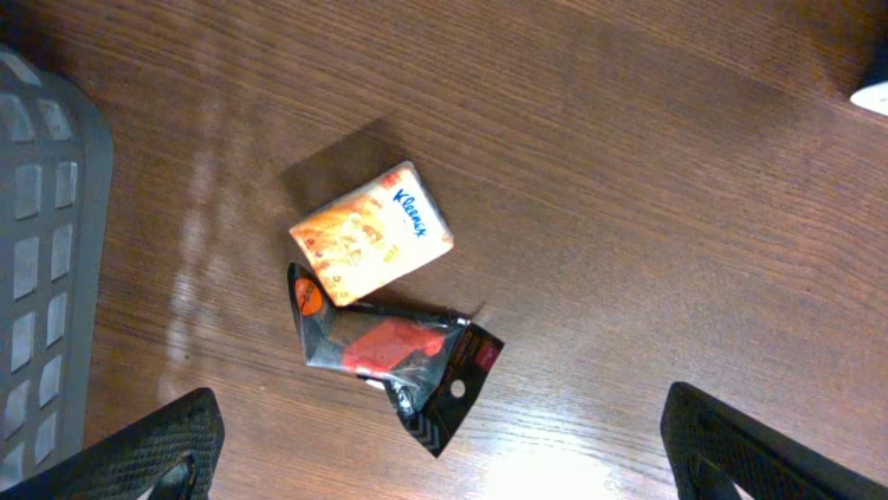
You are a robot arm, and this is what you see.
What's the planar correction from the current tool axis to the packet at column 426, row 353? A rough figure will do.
11 millimeters to the left, 102 millimeters down
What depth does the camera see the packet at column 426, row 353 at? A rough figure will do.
270 millimeters
